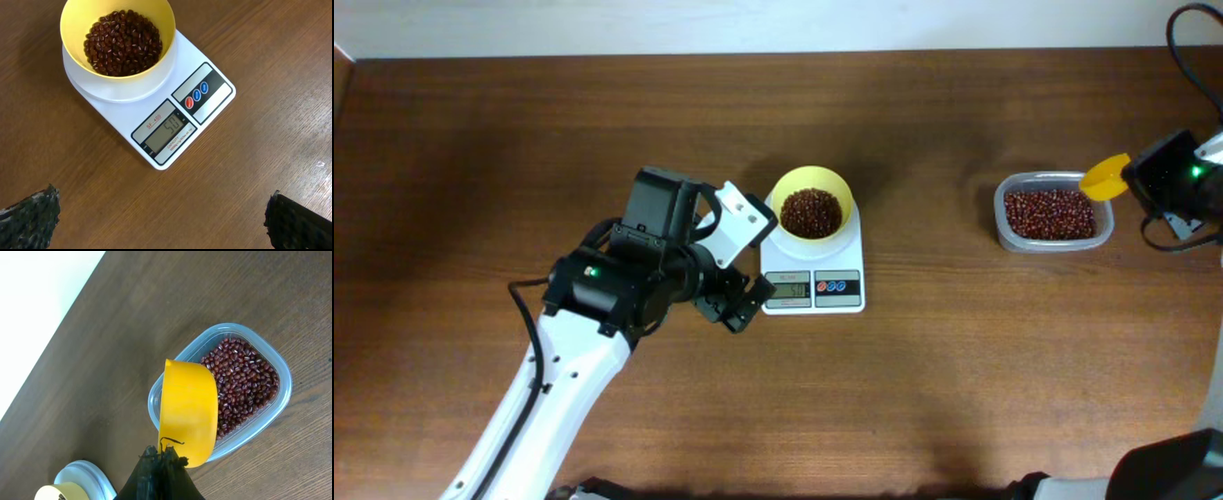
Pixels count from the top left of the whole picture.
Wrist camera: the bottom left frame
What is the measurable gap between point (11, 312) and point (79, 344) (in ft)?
0.434

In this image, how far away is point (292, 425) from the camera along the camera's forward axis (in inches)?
10.91

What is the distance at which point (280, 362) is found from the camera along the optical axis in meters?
0.218

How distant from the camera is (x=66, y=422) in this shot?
0.491 metres

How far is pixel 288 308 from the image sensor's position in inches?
10.95

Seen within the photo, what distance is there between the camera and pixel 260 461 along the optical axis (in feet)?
0.969

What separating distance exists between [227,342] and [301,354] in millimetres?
92

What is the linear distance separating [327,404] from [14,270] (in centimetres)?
49.0

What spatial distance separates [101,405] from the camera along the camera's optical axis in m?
0.436

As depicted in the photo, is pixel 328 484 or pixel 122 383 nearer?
pixel 328 484

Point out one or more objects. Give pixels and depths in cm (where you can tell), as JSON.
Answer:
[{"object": "bean-filled tub", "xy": [278, 400], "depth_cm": 22.2}, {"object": "scoop", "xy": [187, 413]}]

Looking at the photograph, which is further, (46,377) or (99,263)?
(46,377)

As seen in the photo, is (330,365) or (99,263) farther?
(99,263)

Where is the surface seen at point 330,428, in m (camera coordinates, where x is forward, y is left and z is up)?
(0.259, -0.189, -0.061)

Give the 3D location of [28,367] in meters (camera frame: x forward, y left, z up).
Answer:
(0.547, 0.339, 0.020)

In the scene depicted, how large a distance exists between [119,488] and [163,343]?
0.279m

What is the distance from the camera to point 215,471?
1.067 ft

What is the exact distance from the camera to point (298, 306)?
10.77 inches
